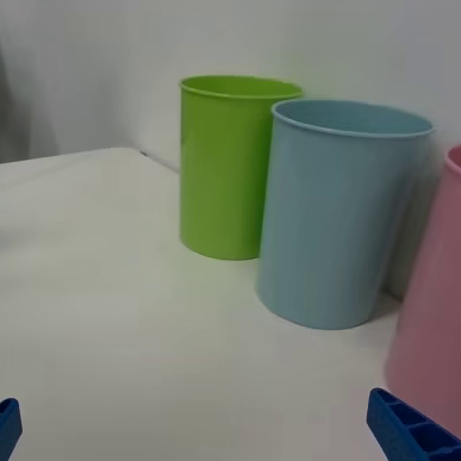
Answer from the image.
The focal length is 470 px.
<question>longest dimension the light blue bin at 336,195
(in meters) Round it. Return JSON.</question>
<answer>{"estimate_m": 0.26}</answer>
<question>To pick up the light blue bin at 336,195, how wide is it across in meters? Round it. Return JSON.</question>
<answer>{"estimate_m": 0.14}</answer>
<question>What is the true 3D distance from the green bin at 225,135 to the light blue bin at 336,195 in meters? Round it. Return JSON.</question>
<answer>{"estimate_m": 0.18}</answer>
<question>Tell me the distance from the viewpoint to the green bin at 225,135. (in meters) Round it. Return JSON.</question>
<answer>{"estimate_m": 0.57}</answer>
